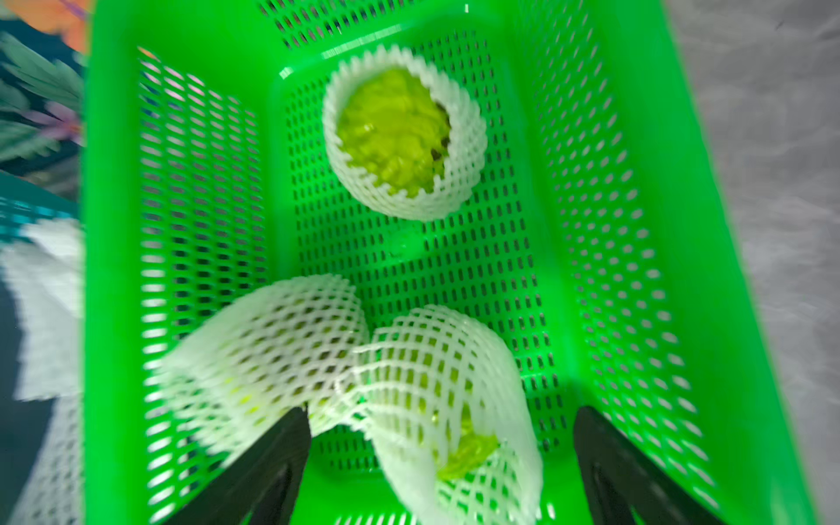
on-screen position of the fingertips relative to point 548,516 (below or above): Above.
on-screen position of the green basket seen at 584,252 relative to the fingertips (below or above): Above.
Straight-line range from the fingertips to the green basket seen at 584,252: 12 cm.
